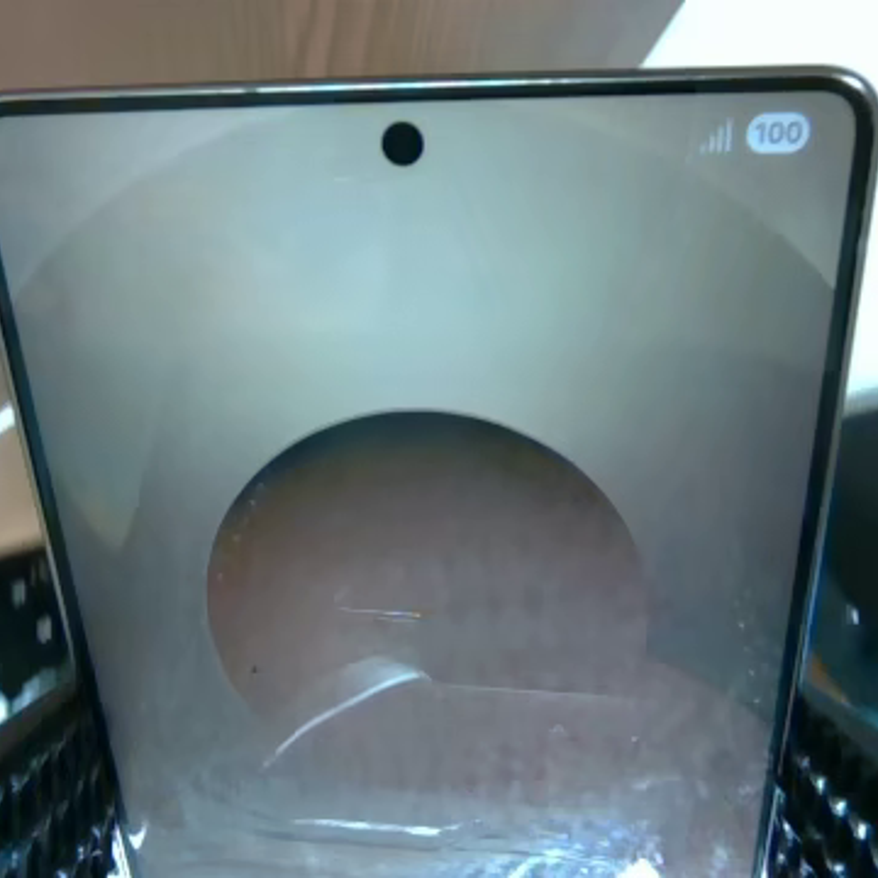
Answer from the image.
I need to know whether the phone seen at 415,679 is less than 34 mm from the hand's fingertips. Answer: yes
